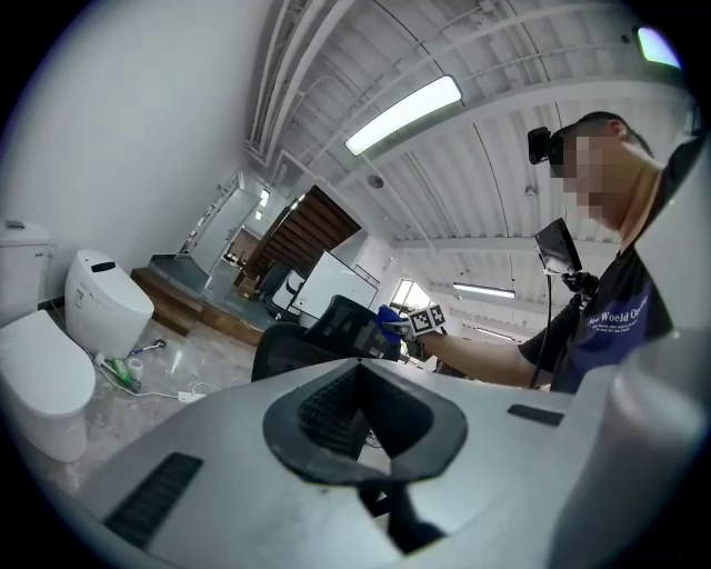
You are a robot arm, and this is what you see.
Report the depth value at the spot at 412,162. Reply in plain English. The camera is separated from the spot at 412,162 by 169.1 centimetres.
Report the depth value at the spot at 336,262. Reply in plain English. The camera is separated from the spot at 336,262 by 244.4 centimetres.
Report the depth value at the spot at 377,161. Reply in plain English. The camera is separated from the spot at 377,161 by 172.2 centimetres.
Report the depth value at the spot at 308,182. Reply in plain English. The camera is separated from the spot at 308,182 by 265.8 centimetres.
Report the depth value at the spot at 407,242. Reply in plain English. The camera is separated from the spot at 407,242 by 321.2 centimetres.
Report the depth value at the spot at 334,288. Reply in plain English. The camera is separated from the spot at 334,288 by 246.9 centimetres.
